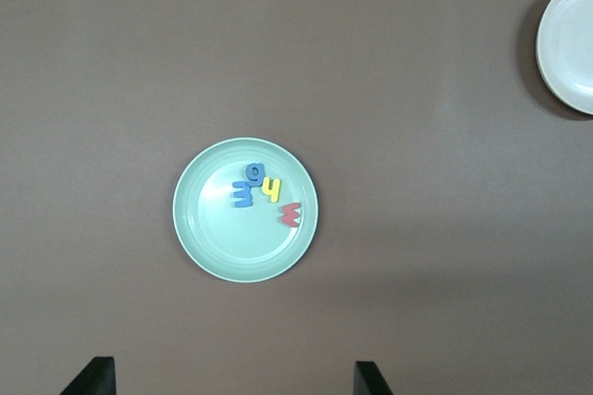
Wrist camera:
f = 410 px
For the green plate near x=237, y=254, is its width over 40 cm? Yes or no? no
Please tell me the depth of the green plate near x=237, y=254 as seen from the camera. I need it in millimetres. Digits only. 582
